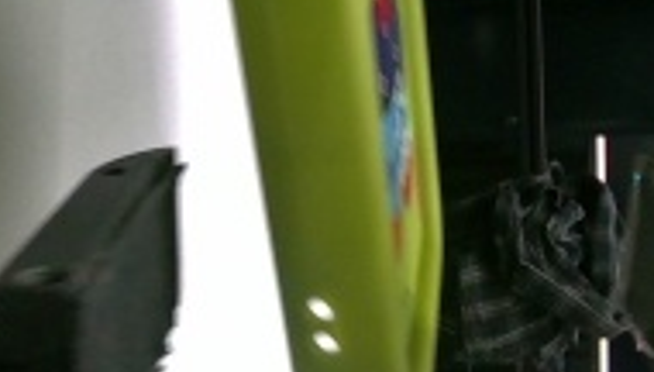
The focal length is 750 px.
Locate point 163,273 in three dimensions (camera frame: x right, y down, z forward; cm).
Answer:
(-1.9, 1.0, 8.8)

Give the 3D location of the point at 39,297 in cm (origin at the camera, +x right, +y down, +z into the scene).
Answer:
(-2.4, 0.9, 6.4)

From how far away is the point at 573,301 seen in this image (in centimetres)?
99.7

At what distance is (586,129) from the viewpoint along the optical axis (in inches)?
50.15

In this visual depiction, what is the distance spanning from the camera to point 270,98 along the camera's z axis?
7.2 cm

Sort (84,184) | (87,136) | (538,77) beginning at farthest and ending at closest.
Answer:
1. (538,77)
2. (87,136)
3. (84,184)

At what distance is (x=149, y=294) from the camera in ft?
0.27

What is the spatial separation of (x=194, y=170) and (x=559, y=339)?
90.8 centimetres

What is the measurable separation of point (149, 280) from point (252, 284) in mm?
176

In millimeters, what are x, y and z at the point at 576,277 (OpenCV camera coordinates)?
(330, 120, 996)

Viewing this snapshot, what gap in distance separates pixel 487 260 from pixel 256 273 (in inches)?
33.42

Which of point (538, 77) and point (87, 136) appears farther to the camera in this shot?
point (538, 77)

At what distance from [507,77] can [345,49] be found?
1416 mm

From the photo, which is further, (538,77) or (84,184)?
(538,77)

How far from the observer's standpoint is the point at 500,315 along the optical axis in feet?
3.46

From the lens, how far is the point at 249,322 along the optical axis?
0.26 metres

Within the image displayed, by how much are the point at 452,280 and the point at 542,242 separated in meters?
0.15

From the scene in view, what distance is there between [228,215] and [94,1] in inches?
3.53

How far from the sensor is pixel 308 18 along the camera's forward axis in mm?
64

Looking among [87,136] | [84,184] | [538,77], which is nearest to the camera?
[84,184]

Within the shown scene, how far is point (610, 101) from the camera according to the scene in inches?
50.16

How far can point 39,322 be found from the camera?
65 millimetres
